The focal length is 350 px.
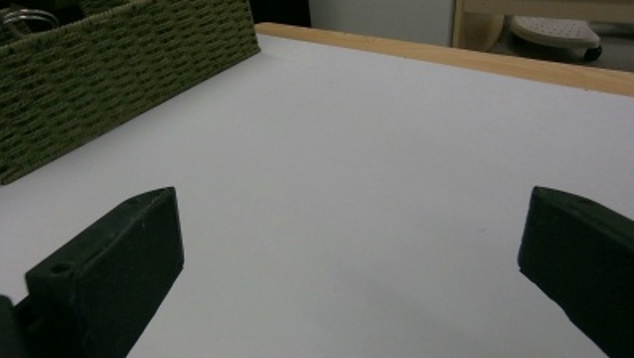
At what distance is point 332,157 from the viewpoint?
12.53 inches

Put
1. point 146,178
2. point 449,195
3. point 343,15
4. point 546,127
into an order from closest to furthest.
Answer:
point 449,195, point 546,127, point 146,178, point 343,15

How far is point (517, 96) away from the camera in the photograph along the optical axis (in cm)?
34.4

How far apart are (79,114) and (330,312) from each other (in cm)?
36.6

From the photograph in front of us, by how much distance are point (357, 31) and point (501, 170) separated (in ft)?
5.22

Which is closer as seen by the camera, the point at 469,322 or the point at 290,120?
the point at 469,322

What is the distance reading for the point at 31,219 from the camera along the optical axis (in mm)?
318

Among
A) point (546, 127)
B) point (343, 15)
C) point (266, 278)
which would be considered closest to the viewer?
point (266, 278)

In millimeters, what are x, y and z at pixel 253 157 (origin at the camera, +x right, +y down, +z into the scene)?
(-61, -21, 337)

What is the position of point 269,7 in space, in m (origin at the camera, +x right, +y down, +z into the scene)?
(-0.205, -0.751, 1.505)

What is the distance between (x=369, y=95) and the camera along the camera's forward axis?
39.2 cm

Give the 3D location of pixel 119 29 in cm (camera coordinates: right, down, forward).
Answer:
(-22.5, -17.0, 39.2)

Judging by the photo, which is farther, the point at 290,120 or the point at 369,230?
the point at 290,120

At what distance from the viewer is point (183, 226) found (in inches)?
11.03

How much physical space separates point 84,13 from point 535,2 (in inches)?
52.90

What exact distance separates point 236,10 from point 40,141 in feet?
0.96

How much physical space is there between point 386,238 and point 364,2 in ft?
5.22

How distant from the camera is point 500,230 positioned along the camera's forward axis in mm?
230

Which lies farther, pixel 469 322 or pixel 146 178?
pixel 146 178

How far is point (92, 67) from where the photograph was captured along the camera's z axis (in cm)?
38.5

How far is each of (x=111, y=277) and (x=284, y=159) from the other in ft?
0.87

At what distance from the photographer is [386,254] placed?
0.23 meters

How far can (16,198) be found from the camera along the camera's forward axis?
346mm
